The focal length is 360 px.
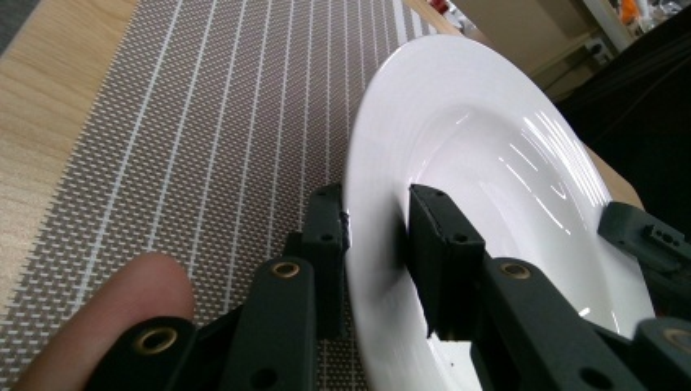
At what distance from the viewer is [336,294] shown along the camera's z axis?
78 mm

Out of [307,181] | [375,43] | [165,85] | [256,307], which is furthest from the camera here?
[375,43]

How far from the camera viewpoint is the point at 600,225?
19.9 cm

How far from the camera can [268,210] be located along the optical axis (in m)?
0.134

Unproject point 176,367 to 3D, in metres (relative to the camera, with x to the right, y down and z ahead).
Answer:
(-0.025, 0.025, 0.052)

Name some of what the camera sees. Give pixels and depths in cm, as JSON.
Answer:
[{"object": "placemat", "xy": [202, 123], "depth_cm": 13.1}, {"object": "plate", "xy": [489, 163], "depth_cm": 19.4}]

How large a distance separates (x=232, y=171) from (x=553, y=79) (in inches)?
85.16

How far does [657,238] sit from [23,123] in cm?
27.7

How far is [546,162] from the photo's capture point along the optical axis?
0.201 m

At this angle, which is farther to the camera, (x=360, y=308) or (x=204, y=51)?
(x=204, y=51)

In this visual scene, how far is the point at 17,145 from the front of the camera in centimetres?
9.4

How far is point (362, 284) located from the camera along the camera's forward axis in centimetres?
8.4

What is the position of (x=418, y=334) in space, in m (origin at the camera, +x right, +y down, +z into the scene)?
(0.019, 0.036, 0.091)

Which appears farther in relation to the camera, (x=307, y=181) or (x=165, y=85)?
(x=307, y=181)

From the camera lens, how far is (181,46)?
0.453ft

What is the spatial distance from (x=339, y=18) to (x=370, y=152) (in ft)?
0.510

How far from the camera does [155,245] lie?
0.105 metres

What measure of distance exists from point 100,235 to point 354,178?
0.236ft
